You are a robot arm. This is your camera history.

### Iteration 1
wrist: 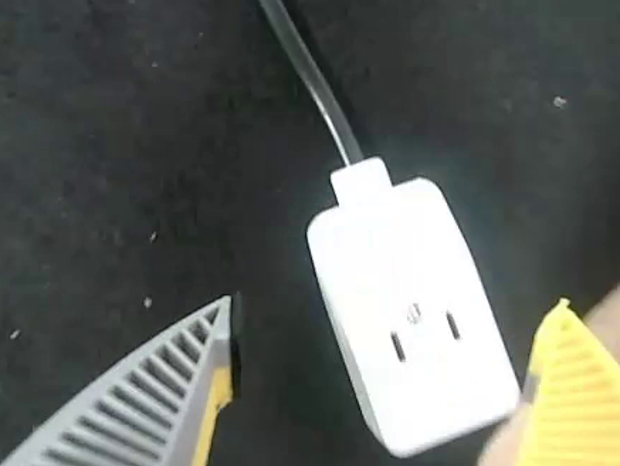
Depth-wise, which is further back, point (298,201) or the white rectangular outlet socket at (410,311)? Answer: point (298,201)
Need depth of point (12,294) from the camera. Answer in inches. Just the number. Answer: 5.4
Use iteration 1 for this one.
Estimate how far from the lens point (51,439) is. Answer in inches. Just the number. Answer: 3.5
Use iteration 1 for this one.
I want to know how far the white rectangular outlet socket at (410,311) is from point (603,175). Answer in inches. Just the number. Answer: 2.7

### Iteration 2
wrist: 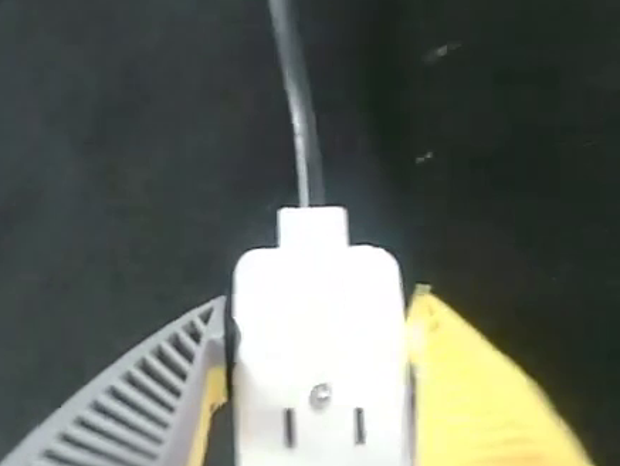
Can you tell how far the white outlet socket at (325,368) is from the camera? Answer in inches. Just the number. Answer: 4.7
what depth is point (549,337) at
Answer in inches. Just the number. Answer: 6.6
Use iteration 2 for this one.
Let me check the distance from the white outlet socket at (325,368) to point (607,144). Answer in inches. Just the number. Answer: 3.7
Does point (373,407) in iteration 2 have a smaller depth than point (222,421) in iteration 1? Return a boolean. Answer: True
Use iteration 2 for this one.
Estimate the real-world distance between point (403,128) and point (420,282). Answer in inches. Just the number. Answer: 1.5
